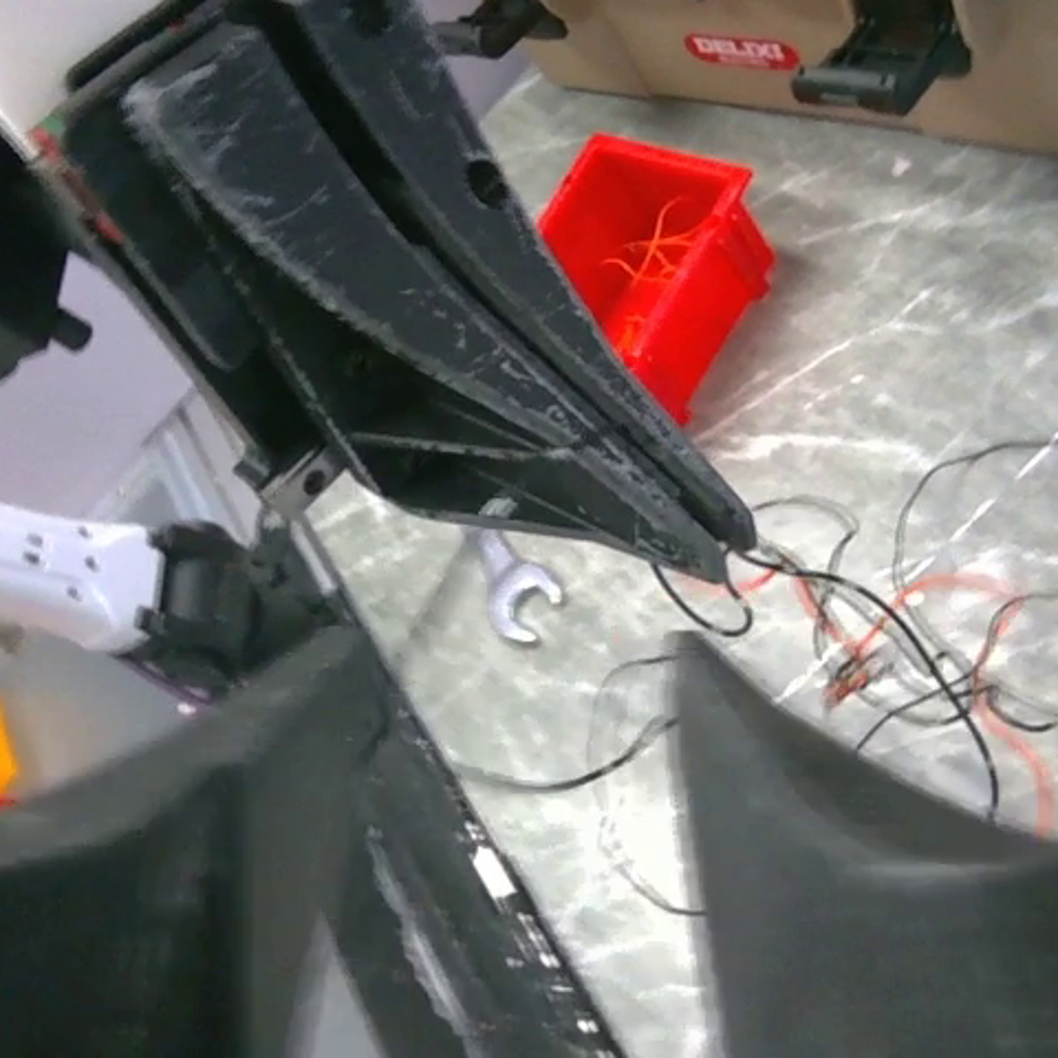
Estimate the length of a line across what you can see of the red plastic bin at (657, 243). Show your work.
Physical size ~ 13.3 cm
Opposite edges: (554, 198), (742, 313)
Size in the image = sqrt((742 - 554)**2 + (313 - 198)**2) = 220 px
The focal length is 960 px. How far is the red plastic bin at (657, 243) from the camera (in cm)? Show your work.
Distance = focal length * physical size / size in the image = 960 * 13.3 / 220 = 58.0 cm
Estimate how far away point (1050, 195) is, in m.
0.501
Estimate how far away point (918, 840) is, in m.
0.067
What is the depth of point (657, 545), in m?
0.180
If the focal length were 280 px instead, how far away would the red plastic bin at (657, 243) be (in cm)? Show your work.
Distance = focal length * physical size / size in the image = 280 * 13.3 / 220 = 16.9 cm
